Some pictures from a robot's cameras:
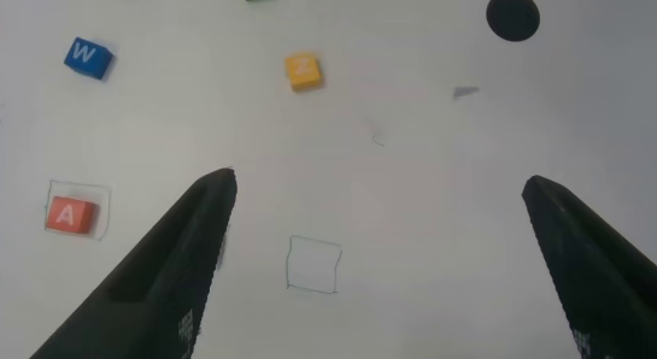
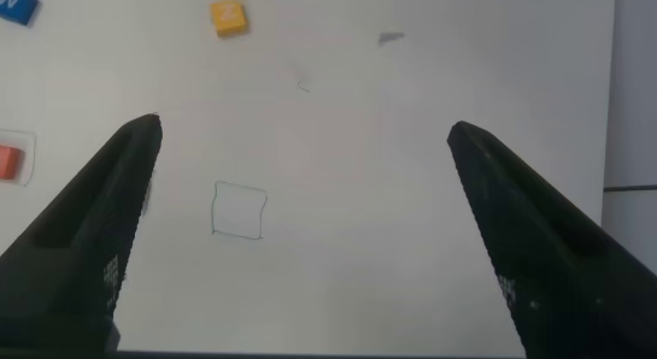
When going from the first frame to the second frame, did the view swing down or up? down
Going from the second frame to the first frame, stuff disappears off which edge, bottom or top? bottom
